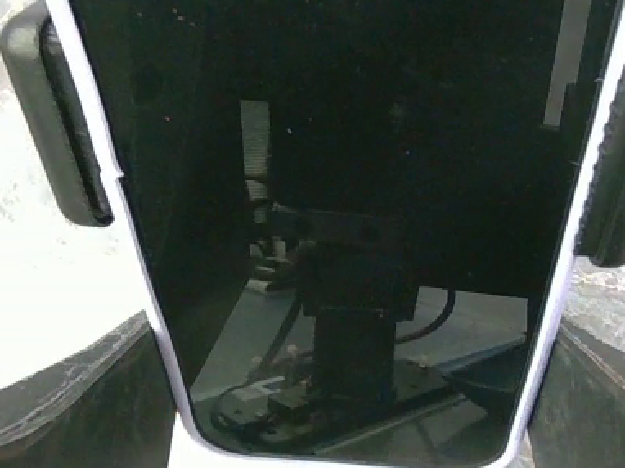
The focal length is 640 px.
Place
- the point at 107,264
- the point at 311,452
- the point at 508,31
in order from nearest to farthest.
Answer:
1. the point at 508,31
2. the point at 311,452
3. the point at 107,264

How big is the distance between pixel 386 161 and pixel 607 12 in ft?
0.11

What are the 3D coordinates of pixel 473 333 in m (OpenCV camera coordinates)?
(0.028, 0.017, 0.109)

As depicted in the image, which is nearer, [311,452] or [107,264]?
[311,452]

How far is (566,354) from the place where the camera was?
0.11m

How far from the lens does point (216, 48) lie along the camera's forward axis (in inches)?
3.37

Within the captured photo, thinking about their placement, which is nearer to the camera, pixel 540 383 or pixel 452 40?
pixel 452 40

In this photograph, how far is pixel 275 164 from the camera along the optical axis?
0.10 metres

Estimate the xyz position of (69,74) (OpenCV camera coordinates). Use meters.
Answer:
(-0.033, -0.022, 0.089)

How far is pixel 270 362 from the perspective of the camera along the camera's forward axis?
0.348 feet

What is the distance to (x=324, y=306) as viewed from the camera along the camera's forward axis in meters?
0.11

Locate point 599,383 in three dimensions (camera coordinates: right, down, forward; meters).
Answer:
(0.043, 0.023, 0.093)

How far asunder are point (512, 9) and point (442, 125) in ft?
0.06

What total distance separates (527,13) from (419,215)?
3.3 cm

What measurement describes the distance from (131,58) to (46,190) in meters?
0.25

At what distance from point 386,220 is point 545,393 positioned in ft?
0.16

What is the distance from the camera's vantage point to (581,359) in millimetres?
104

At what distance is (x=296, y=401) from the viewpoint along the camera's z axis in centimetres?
12.8

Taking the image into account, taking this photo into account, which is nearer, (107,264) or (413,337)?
(413,337)

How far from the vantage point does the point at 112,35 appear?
85mm

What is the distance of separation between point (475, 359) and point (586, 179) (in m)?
0.04

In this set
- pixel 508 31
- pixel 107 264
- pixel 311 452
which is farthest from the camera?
pixel 107 264

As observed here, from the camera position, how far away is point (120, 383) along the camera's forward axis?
0.356 feet
